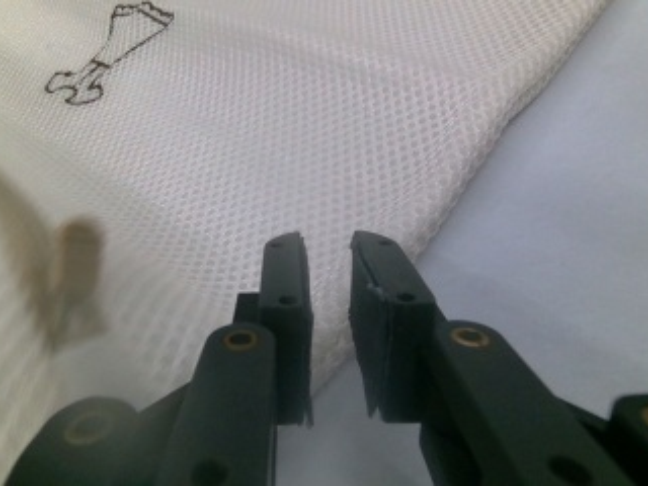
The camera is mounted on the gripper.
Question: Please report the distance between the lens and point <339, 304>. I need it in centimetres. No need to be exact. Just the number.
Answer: 11

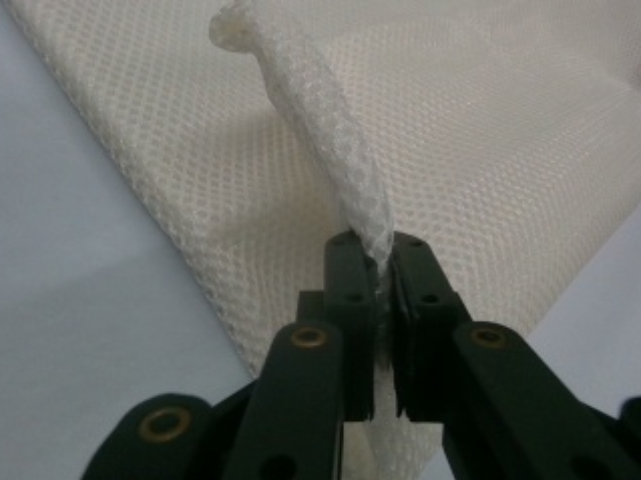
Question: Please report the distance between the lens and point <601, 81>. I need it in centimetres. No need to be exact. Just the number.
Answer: 30

